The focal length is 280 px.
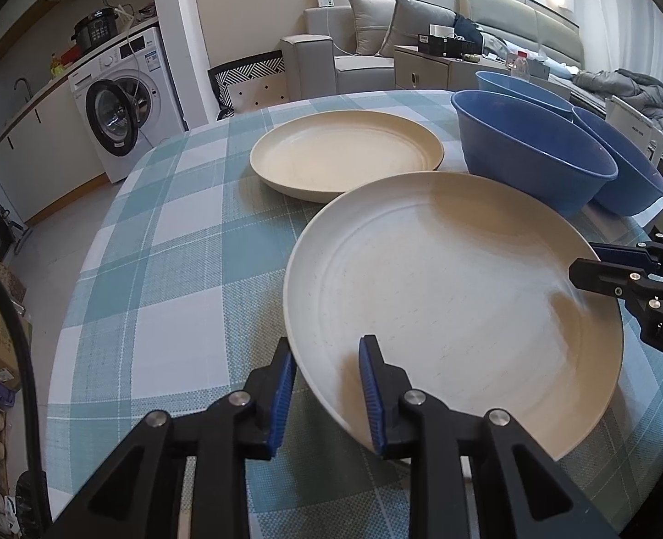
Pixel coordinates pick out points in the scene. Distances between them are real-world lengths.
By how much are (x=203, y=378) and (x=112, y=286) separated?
0.145m

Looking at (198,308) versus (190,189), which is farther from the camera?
(190,189)

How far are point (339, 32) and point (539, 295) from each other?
6.537 ft

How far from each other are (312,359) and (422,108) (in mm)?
456

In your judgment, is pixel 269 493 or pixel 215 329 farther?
pixel 215 329

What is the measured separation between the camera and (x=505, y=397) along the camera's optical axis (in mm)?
112

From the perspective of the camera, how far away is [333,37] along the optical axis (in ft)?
4.573

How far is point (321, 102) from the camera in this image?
1.456 ft

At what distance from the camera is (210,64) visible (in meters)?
1.448

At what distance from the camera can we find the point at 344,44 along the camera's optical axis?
143.5cm

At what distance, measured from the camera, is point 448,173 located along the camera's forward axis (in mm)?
187

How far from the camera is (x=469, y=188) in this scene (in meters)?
0.187

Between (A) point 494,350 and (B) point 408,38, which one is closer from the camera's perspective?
(A) point 494,350

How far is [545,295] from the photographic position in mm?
146

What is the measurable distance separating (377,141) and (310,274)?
22.8 cm

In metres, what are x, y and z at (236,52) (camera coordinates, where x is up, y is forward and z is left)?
(1.506, 1.439, 0.655)

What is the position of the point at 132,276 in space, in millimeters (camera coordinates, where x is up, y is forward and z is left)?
(-6, 206, 178)

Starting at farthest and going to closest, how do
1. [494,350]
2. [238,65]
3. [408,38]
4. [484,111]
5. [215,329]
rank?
[238,65], [408,38], [484,111], [215,329], [494,350]

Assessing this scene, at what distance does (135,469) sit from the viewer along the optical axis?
0.043m

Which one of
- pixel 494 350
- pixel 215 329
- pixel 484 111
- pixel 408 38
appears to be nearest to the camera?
pixel 494 350

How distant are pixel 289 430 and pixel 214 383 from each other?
53mm

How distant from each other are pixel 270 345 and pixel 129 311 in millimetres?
129

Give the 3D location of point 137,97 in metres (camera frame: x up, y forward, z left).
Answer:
(0.933, 1.031, 1.041)
